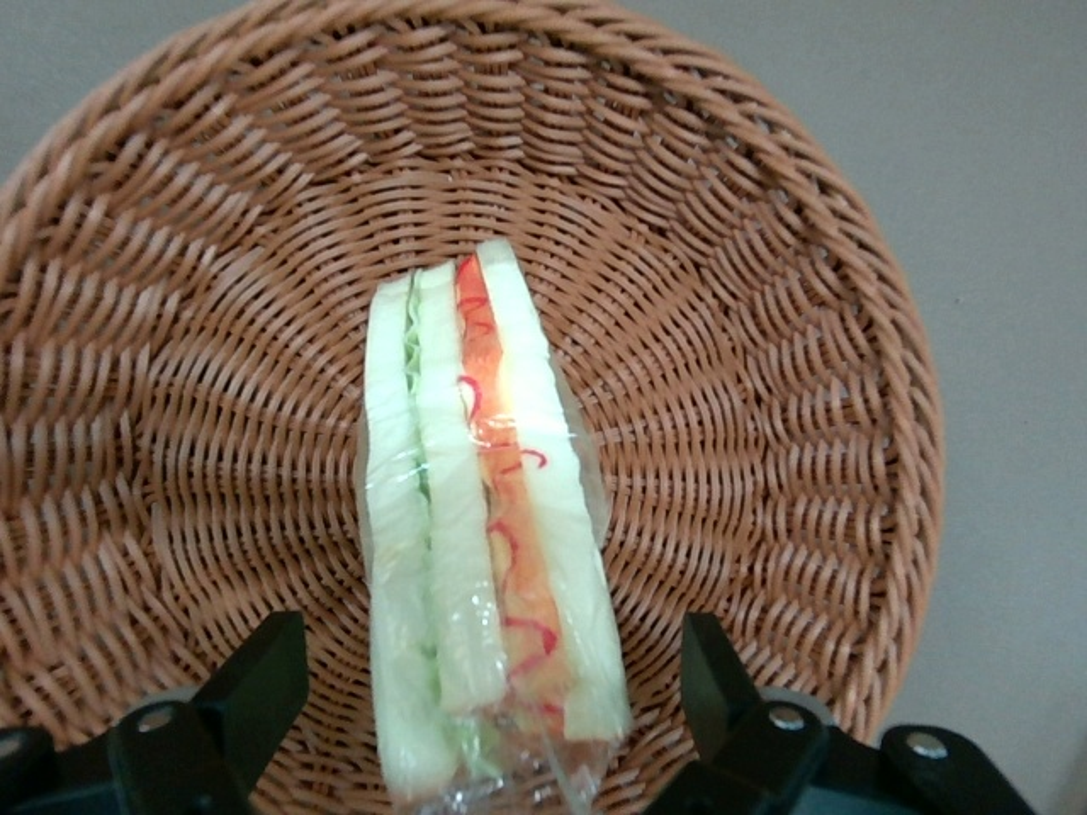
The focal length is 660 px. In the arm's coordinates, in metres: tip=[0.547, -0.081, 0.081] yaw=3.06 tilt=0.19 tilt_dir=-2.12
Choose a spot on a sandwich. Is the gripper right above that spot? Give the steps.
Sandwich: pixel (484, 544)
Going straight down, the gripper lands at: (499, 627)
Error right in the picture ≈ -0.003 m
Error up in the picture ≈ 0.026 m
Picture right, in the arm's axes = (cos(yaw), sin(yaw)) = (cos(3.06), sin(3.06)) = (-0.997, 0.082)
Picture up, in the arm's axes = (-sin(yaw), cos(yaw)) = (-0.082, -0.997)
Move = error right × picture right + error up × picture up = -0.003 × (-0.997, 0.082) + 0.026 × (-0.082, -0.997) = (0.001, -0.026) m
Goal = tip + move = (0.547, -0.081) + (0.001, -0.026) = (0.548, -0.107) m
Distance to move = √(0.001² + (-0.026)²) = 0.026 m
Lined up (within 0.02 m)? 0.026 ≥ 0.02, so no
